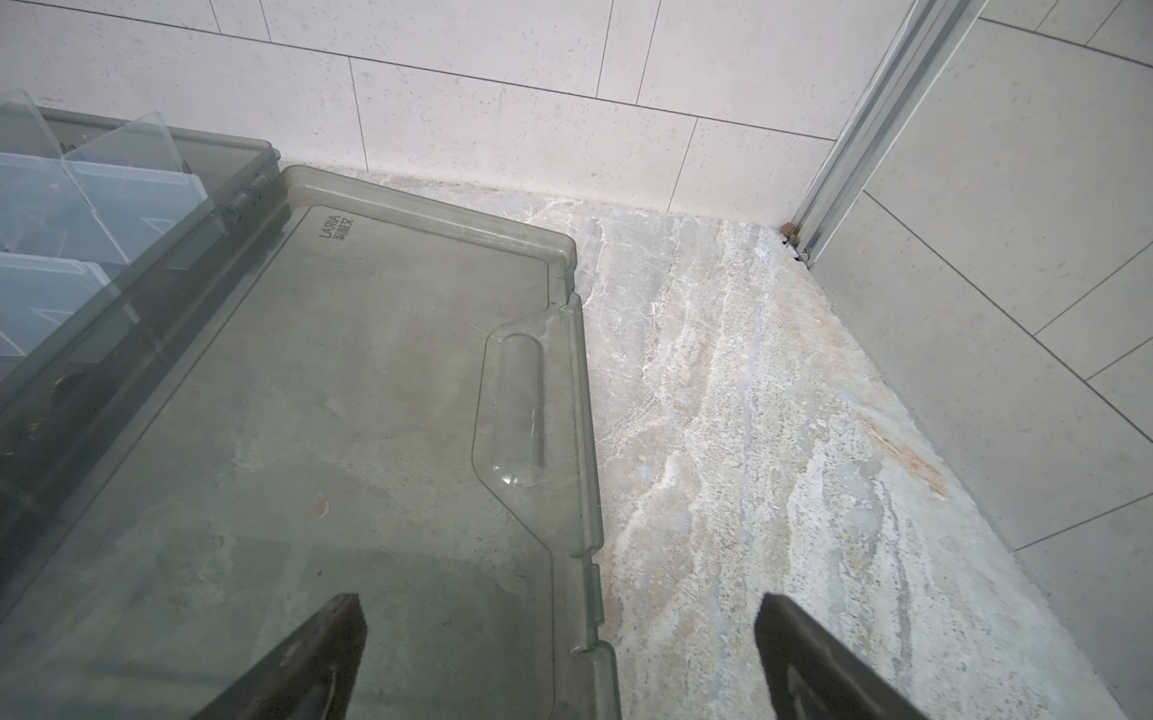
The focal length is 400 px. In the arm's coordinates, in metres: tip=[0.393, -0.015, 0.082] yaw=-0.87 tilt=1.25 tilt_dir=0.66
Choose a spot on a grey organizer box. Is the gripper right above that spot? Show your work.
Grey organizer box: at (326, 431)
Where the gripper would land: (526, 684)
Error right in the picture ≈ -0.101 m
Error up in the picture ≈ 0.092 m
Picture right, in the arm's axes = (cos(yaw), sin(yaw)) = (cos(-0.87), sin(-0.87)) = (0.645, -0.764)
Picture up, in the arm's axes = (-sin(yaw), cos(yaw)) = (0.764, 0.645)
Move = error right × picture right + error up × picture up = -0.101 × (0.645, -0.764) + 0.092 × (0.764, 0.645) = (0.005, 0.137) m
Target = tip + move = (0.393, -0.015) + (0.005, 0.137) = (0.398, 0.122) m
Length of the move = √(0.005² + 0.137²) = 0.137 m
Lined up (within 0.02 m)? 0.137 ≥ 0.02, so no
